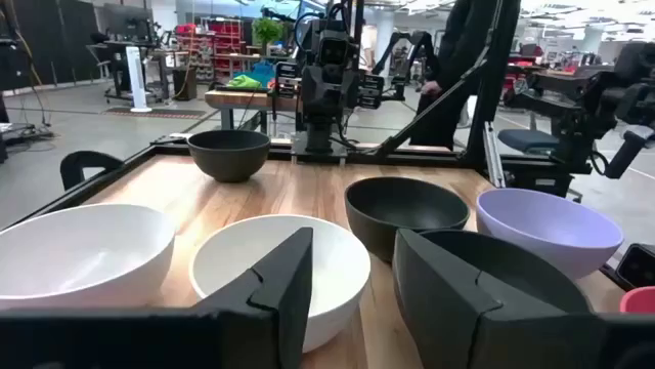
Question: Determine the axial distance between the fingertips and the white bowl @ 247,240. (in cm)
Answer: 19.9 centimetres forward.

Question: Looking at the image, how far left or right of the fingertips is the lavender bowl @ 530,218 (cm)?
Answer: 26.4 centimetres to the right, roughly.

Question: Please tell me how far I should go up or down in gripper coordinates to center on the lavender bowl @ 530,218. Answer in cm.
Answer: It's 13.9 centimetres down in the gripper's frame.

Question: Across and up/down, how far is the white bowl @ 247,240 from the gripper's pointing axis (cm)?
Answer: The gripper should go 9.4 centimetres to the left and 10.8 centimetres down.

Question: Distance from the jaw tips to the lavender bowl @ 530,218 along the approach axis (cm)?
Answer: Around 31.4 centimetres to go.

